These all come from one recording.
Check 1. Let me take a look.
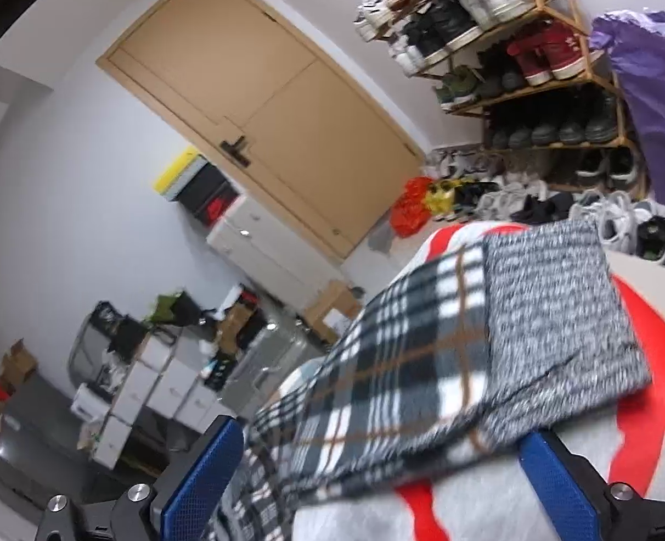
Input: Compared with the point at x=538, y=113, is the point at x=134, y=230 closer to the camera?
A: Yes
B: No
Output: B
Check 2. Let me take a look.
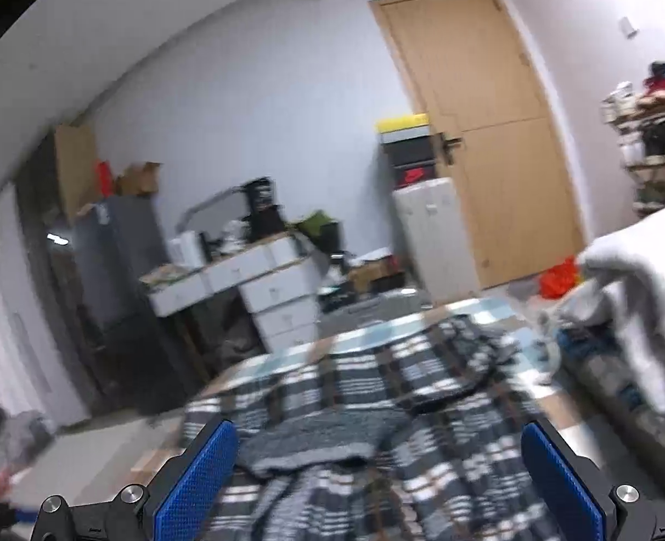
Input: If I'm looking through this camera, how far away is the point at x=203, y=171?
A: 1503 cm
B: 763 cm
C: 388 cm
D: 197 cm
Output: D
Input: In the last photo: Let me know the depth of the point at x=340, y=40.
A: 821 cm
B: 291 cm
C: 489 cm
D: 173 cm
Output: D
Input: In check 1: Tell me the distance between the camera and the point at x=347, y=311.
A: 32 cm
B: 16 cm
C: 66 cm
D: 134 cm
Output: D
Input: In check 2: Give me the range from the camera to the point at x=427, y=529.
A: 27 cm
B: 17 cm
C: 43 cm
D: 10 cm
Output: B
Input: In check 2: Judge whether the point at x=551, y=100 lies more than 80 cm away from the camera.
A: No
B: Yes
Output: B
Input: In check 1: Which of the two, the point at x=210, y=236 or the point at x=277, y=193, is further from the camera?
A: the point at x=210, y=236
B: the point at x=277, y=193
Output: B
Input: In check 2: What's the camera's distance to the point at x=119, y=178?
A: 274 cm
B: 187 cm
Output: B
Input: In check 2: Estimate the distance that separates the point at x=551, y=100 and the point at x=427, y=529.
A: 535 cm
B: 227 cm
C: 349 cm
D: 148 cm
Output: B
